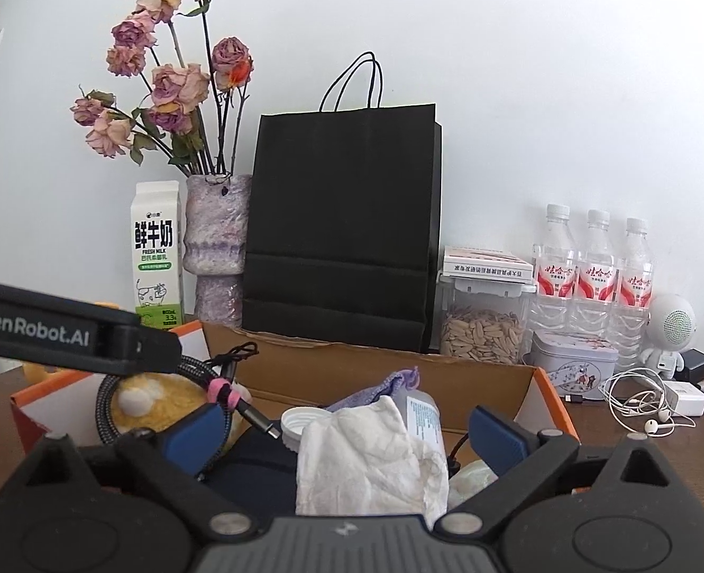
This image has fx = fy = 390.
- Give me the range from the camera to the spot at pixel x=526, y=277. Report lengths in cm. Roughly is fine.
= 38
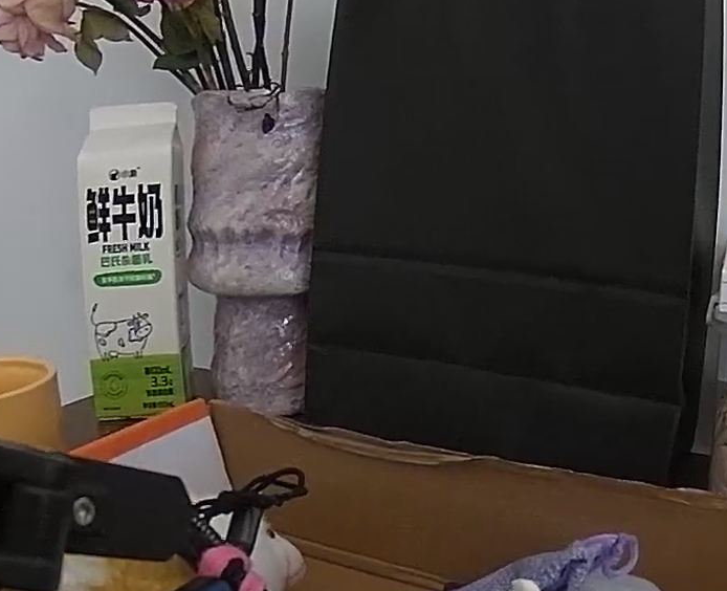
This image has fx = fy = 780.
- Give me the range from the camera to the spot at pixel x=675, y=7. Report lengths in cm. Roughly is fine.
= 38
